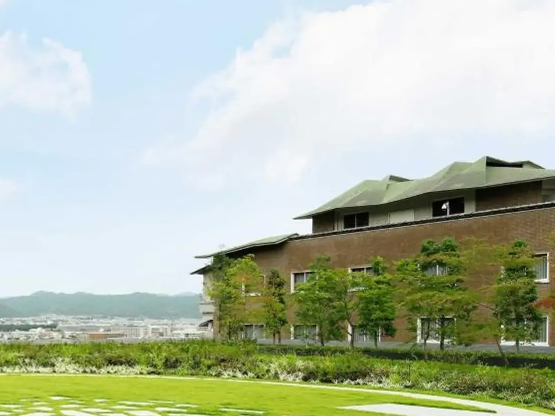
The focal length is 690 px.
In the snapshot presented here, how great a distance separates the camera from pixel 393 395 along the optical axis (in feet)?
58.1

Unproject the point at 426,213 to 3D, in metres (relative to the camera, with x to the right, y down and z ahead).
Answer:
(7.54, 0.64, 40.98)

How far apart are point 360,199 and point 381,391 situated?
27701 mm

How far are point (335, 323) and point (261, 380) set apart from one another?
11.2 m

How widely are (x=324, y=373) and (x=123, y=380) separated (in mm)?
6099

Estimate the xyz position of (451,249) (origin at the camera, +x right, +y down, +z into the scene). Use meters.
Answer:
(6.31, 1.82, 29.25)

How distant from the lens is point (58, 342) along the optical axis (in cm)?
2766

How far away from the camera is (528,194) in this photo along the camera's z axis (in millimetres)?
38446

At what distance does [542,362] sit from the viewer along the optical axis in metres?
22.3

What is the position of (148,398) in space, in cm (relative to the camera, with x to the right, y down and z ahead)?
(-278, 419, 1458)

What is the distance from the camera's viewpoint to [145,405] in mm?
13156

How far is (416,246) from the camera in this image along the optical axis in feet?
114

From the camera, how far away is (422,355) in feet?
82.9

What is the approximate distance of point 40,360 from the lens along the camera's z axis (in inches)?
909

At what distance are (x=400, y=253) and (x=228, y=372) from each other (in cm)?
1480

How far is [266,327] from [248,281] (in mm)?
2724

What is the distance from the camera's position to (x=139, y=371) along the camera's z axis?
22.7 metres
